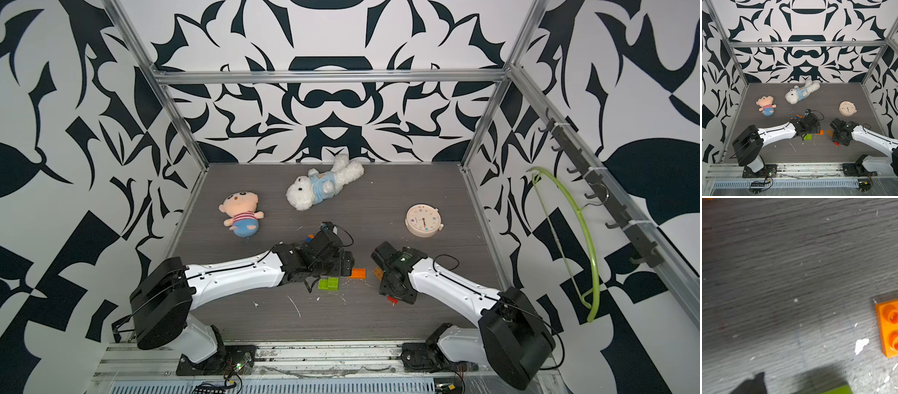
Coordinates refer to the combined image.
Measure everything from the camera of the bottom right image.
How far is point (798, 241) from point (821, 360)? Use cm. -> 7.0
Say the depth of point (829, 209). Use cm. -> 17.0
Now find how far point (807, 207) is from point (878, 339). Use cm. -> 9.2
